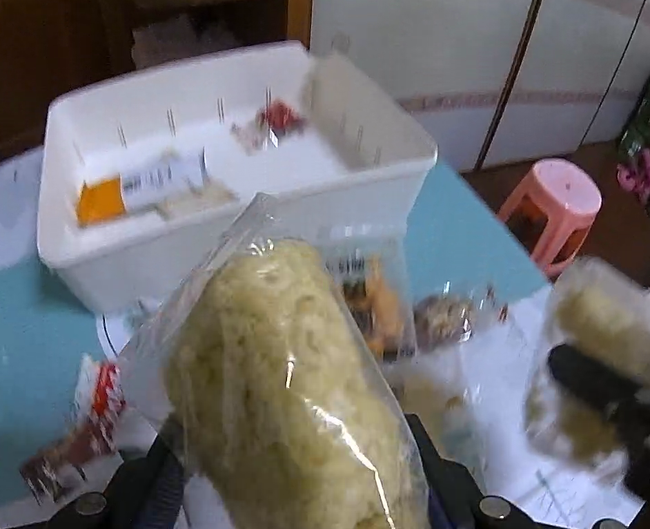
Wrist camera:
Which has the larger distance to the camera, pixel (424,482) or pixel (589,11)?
Pixel (589,11).
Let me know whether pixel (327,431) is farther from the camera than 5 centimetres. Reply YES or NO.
YES.
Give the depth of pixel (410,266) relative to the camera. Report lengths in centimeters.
36.8 centimetres.
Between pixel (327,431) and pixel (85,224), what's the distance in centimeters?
36.5 centimetres.
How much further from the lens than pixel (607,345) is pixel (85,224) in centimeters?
20.8 centimetres.
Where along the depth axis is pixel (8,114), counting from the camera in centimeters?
112.6 centimetres.
